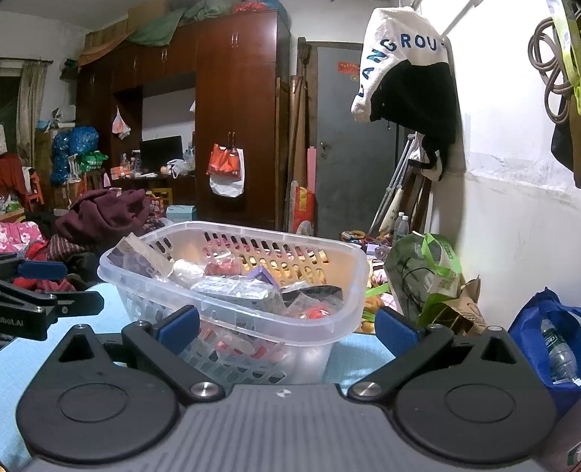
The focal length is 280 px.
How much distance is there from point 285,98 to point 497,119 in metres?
2.060

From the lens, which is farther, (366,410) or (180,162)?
(180,162)

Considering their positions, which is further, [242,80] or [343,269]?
[242,80]

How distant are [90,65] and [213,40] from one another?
72.69 inches

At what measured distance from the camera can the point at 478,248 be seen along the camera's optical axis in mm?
810

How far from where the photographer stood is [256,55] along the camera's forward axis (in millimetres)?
2051

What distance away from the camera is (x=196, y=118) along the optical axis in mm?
2324

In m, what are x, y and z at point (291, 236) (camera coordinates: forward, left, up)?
(0.366, -0.002, -0.001)

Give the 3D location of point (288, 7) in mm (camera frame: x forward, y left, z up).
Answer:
(2289, 22, 2543)

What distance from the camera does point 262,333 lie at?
7.47 inches

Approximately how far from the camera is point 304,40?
7.859 feet

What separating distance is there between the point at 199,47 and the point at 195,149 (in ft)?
3.445

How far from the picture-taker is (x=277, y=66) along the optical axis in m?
2.101

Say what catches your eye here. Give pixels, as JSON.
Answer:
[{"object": "green bag", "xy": [428, 276]}, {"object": "blue bag", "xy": [551, 339]}]

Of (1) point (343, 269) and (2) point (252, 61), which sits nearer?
(1) point (343, 269)

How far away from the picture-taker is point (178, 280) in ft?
0.943

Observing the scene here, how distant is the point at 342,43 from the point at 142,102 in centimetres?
244.6

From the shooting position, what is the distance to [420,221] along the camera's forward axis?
142.4cm
